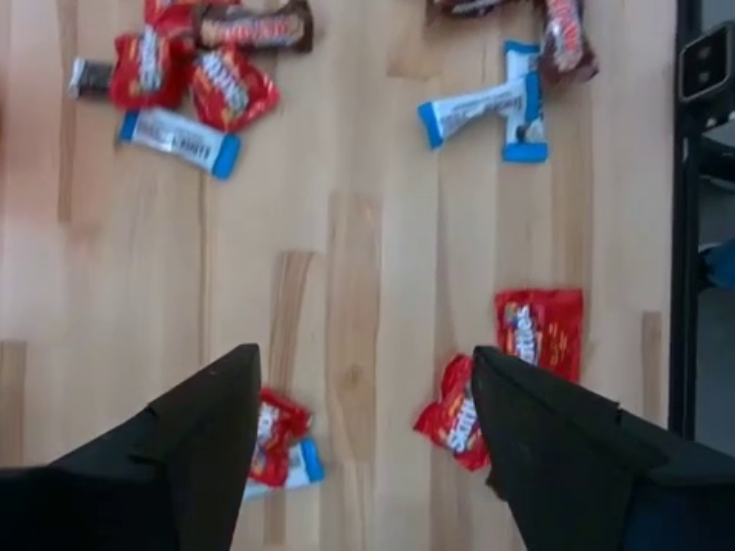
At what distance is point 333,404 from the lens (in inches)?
15.50

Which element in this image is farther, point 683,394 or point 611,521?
point 683,394

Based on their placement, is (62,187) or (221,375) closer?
(221,375)

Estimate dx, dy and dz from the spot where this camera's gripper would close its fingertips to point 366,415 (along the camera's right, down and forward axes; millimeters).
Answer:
(-2, 92, 286)

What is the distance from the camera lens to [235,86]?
0.373 m

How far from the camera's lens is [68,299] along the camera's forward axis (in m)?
0.379

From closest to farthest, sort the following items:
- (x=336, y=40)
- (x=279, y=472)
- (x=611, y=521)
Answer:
(x=611, y=521)
(x=279, y=472)
(x=336, y=40)

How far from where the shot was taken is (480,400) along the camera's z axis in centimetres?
10.3

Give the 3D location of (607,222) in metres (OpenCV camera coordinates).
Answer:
(0.190, -0.042, 0.413)

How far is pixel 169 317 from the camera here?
38.5 cm

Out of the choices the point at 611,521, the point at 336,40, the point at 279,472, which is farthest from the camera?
the point at 336,40

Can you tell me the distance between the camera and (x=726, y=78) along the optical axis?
0.369 meters

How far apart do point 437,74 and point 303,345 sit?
0.242 m

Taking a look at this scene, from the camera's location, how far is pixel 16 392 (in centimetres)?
37.4

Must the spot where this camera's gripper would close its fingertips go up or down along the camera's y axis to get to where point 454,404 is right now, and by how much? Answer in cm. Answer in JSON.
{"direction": "down", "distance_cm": 7.7}

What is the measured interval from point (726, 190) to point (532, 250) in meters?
1.189

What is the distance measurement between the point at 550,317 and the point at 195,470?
1.223 feet

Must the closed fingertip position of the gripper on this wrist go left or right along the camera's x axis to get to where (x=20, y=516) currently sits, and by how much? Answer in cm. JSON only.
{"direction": "left", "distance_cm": 2.5}

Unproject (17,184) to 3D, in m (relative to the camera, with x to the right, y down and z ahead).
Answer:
(-0.285, -0.075, 0.378)

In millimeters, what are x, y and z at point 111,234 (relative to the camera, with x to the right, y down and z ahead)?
(-208, -33, 383)

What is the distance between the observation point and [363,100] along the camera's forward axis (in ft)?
1.315

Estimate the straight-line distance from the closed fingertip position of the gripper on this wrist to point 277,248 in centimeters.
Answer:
29.5

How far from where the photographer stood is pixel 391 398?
15.64 inches

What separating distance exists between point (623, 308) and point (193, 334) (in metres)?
0.344

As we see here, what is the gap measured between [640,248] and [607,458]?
1.303ft

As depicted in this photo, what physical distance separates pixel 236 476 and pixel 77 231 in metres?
0.371

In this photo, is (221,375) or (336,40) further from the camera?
(336,40)
